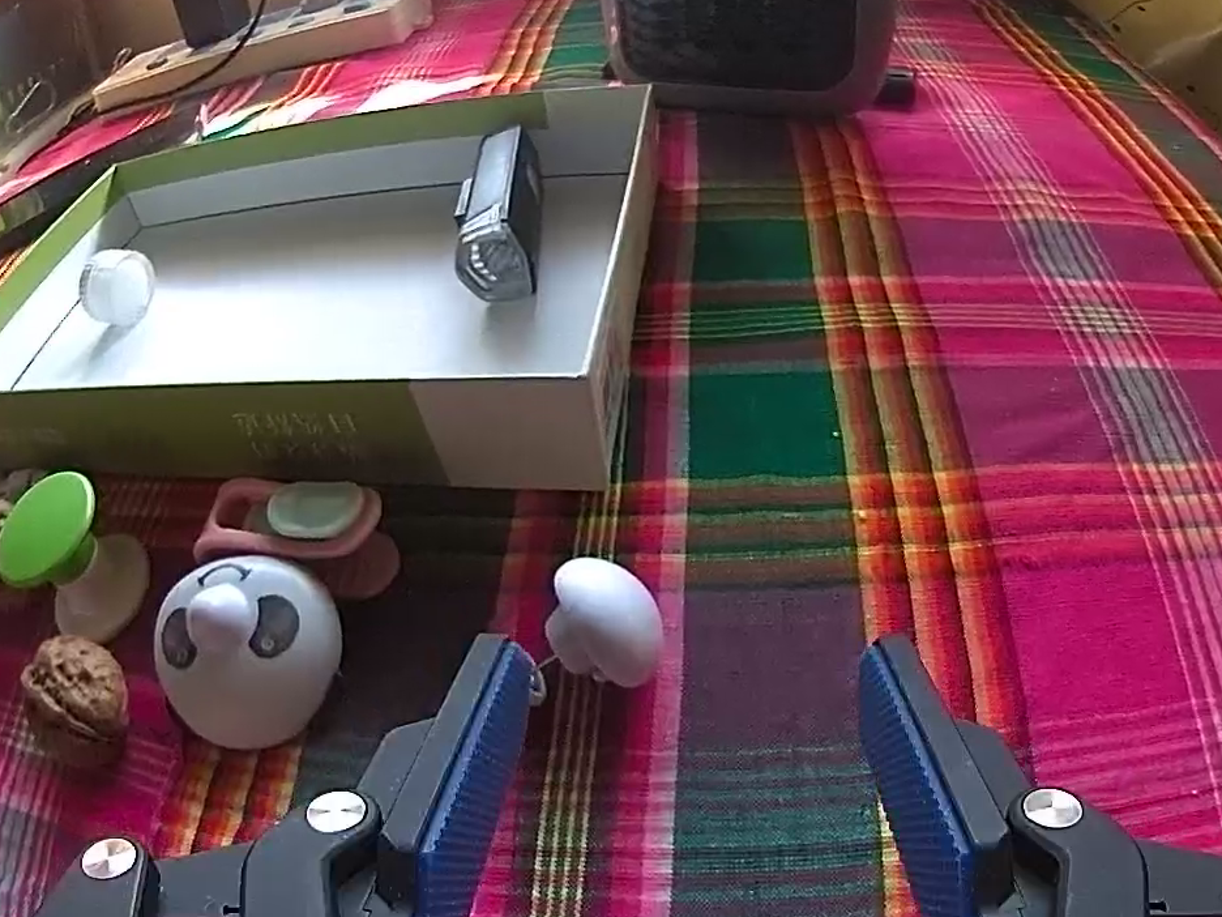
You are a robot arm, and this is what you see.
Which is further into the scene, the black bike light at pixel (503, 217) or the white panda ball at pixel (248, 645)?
The black bike light.
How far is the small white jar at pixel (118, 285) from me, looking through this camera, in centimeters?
~22.9 centimeters.
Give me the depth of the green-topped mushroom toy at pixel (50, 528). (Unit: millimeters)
~144 millimeters.
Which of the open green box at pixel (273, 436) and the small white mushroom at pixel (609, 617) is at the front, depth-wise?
The small white mushroom.
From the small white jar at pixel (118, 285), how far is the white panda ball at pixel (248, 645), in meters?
~0.176 meters.
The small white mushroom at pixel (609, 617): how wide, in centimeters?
~2.0 centimeters.
